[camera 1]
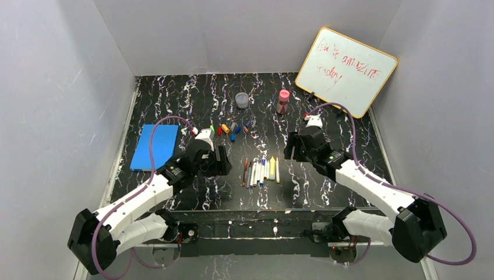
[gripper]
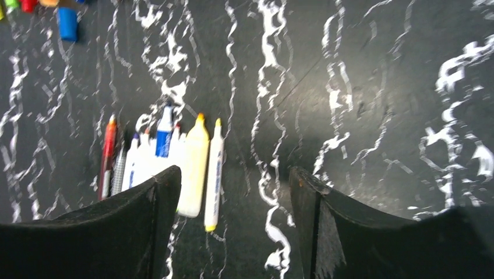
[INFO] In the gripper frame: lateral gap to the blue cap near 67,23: left by 18.7 centimeters
